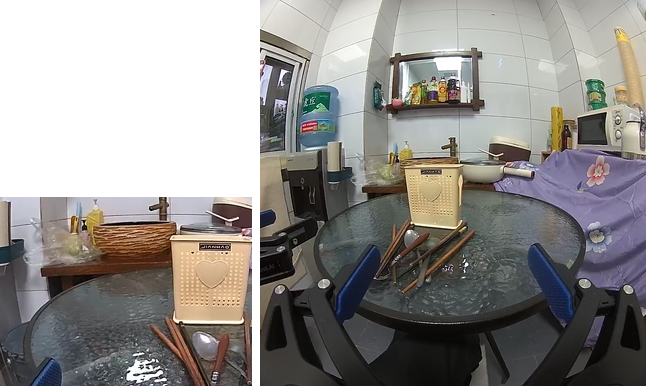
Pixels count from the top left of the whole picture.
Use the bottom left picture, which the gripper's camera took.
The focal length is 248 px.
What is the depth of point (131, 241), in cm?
97.8
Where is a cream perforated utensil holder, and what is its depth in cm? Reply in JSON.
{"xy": [210, 281], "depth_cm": 42.2}
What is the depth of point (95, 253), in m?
1.025
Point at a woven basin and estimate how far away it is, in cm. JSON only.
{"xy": [135, 239], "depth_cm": 97.6}
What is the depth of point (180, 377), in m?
0.306
